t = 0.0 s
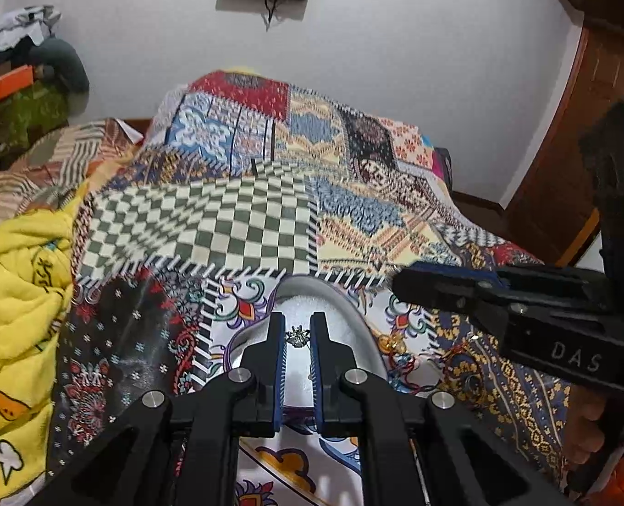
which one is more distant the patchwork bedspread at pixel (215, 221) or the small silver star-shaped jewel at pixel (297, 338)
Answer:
the patchwork bedspread
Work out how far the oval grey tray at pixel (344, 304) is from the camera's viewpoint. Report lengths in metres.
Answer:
0.197 m
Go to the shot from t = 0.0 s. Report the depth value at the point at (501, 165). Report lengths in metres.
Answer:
1.709 m
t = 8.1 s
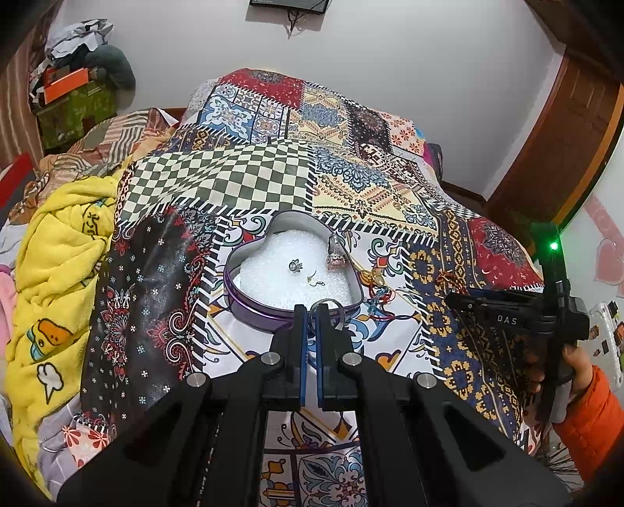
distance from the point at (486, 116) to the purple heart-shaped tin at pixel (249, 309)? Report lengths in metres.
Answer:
2.058 m
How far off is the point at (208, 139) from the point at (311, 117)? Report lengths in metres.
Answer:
0.302 m
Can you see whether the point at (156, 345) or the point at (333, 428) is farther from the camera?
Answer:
the point at (156, 345)
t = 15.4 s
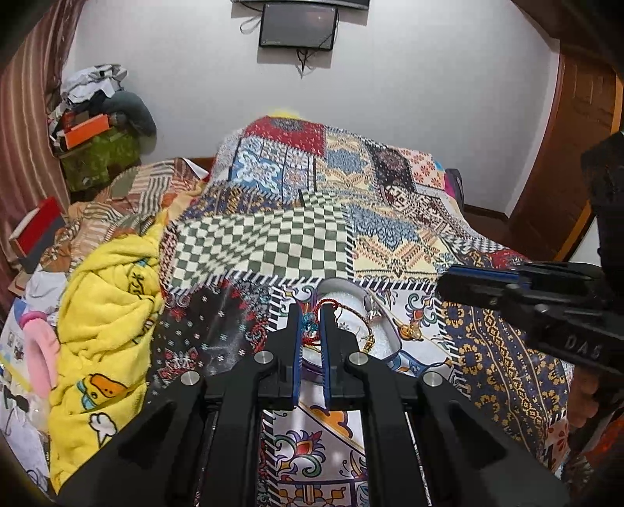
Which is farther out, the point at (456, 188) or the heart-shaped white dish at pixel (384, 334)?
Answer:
the point at (456, 188)
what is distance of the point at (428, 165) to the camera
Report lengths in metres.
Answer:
0.735 m
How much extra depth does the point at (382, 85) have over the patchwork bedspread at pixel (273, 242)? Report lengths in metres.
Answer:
0.851 m
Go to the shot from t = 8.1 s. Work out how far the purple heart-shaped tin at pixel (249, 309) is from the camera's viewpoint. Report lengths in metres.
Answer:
0.147 m
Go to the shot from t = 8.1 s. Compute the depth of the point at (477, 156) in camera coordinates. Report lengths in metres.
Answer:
1.550 m
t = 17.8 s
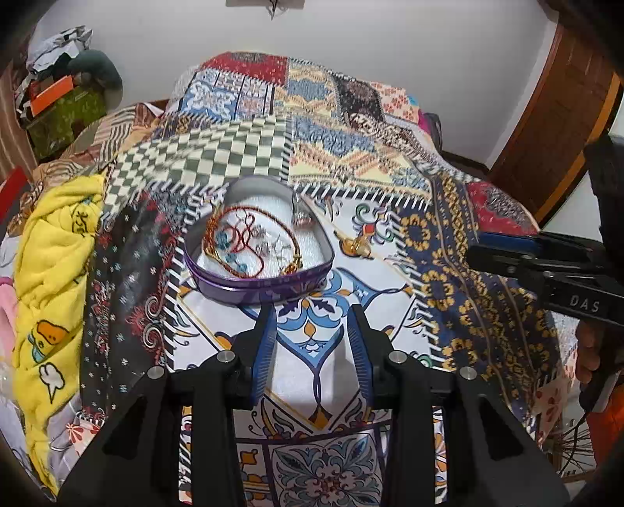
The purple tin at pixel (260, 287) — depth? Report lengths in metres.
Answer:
0.146 m
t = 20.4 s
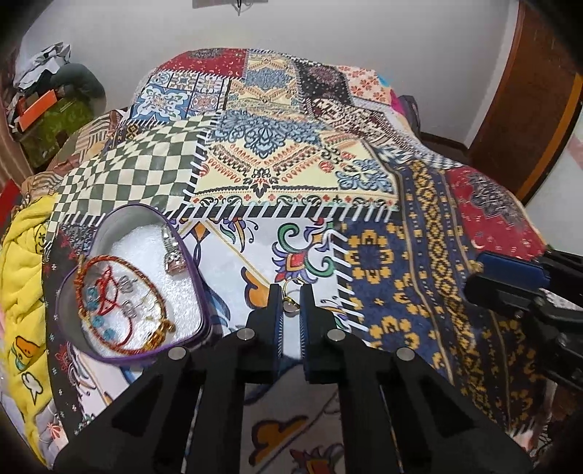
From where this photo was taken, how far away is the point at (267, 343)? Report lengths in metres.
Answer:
0.077 m
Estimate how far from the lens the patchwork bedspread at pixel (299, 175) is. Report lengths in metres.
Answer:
0.171 m
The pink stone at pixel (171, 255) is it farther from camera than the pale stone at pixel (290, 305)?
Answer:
nope
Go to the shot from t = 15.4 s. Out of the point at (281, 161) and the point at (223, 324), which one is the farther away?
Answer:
the point at (281, 161)
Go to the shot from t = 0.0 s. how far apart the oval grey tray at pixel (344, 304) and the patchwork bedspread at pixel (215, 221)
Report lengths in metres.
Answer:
0.130 m
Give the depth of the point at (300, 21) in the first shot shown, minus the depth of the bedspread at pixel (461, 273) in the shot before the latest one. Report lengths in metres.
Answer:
0.767 m
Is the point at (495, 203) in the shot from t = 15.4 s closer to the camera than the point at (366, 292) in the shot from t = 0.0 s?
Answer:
nope
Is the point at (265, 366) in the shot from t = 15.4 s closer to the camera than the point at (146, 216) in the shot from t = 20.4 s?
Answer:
yep
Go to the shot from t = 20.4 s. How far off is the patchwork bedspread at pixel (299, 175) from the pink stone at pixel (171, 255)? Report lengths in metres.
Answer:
0.110 m
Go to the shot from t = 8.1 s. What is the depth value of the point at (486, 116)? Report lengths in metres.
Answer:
1.249 m
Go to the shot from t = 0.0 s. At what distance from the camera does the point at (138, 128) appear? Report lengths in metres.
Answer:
0.684 m
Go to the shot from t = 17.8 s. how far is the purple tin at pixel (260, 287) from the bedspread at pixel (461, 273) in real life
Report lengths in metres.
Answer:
0.208 m
